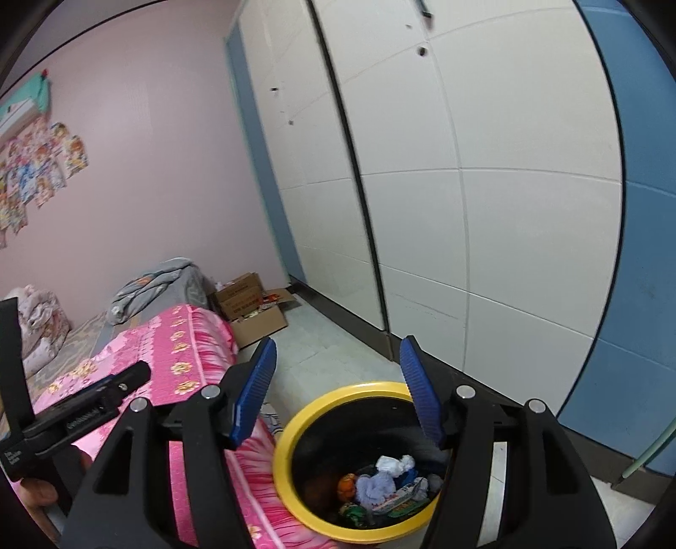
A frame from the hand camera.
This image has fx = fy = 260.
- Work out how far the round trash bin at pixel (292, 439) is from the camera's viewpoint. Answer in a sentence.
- The depth is 33 centimetres.
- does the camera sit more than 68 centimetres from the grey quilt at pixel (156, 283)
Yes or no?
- yes
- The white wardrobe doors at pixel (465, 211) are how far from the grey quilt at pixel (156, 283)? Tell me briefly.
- Roughly 145 centimetres in a straight line.
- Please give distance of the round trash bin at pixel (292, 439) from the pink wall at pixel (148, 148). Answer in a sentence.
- They're about 184 centimetres apart.
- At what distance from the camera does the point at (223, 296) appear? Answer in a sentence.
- I'd estimate 148 centimetres.
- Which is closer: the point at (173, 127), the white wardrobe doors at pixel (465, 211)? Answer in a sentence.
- The closer one is the white wardrobe doors at pixel (465, 211).
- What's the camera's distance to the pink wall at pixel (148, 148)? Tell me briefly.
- Estimated at 122 centimetres.
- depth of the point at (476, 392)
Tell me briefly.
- 7 centimetres, roughly.
